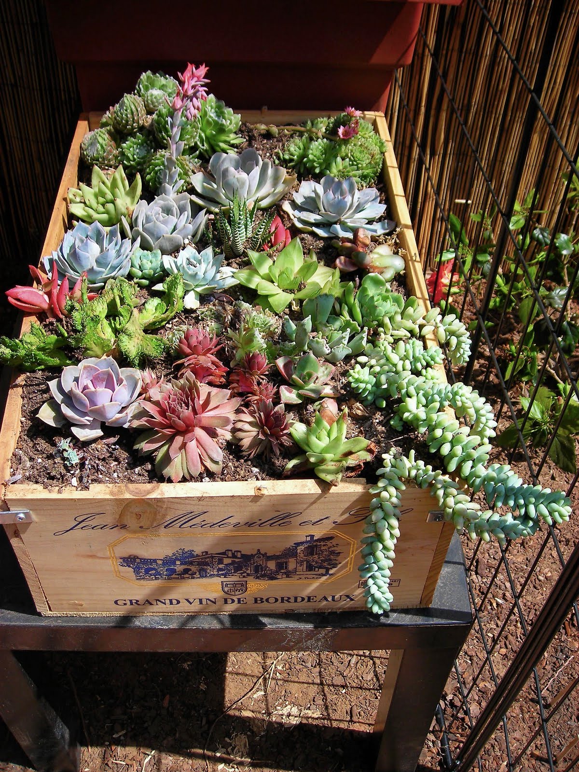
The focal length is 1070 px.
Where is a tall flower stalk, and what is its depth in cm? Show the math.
Position in the image: (191, 111)
Endpoints: (164, 193), (200, 65)
Span in the image = sqrt((200 - 164)^2 + (193 - 65)^2) = 133 px
Actual span ≈ 12.7 cm
Distance from the camera = focal length * actual span / span in the image = 1070 * 12.7 / 133 = 102.2 cm
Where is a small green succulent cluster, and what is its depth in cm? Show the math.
Position in the image: (153, 130)
Endpoints: (82, 141), (239, 123)
Span in the image = sqrt((239 - 82)^2 + (141 - 123)^2) = 158 px
Actual span ≈ 15.6 cm
Distance from the camera = focal length * actual span / span in the image = 1070 * 15.6 / 158 = 105.6 cm
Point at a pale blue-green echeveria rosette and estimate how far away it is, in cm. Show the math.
Position in the image: (337, 208)
Endpoints: (284, 201), (393, 223)
Span in the image = sqrt((393 - 284)^2 + (223 - 201)^2) = 111 px
Actual span ≈ 10.6 cm
Distance from the camera = focal length * actual span / span in the image = 1070 * 10.6 / 111 = 102.2 cm
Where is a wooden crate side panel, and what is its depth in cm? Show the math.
Position in the image: (233, 545)
Endpoints: (29, 554), (434, 548)
Span in the image = sqrt((434 - 29)^2 + (554 - 548)^2) = 405 px
Actual span ≈ 31.5 cm
Distance from the camera = focal length * actual span / span in the image = 1070 * 31.5 / 405 = 83.2 cm
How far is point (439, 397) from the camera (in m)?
0.83
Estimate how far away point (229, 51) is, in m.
1.07
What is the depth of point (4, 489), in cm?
79.5
